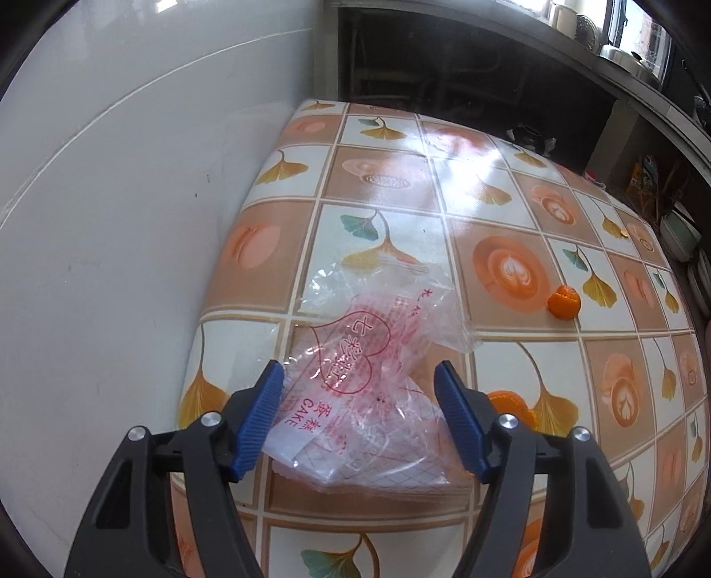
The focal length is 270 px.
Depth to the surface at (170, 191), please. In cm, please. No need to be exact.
I'd estimate 12cm.

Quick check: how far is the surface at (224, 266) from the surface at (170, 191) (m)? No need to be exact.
Looks like 0.06m.

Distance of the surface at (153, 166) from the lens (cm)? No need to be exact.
Its depth is about 10cm.

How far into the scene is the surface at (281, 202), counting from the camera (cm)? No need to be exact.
It's 19cm away.

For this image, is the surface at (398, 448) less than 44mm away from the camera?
no

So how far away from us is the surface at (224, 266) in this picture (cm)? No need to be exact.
That's 17cm.

